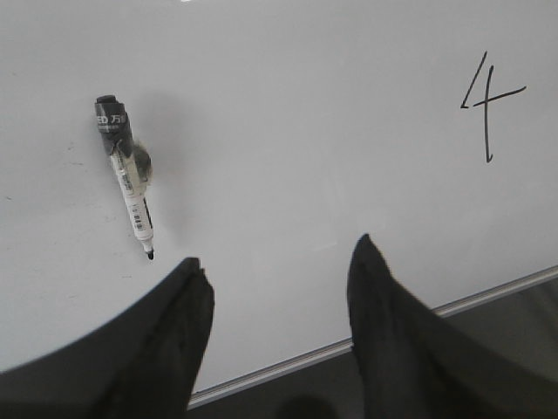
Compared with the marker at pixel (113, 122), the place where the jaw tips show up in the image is lower.
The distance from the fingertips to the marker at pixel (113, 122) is 22.9 cm.
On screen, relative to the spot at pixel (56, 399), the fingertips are higher.
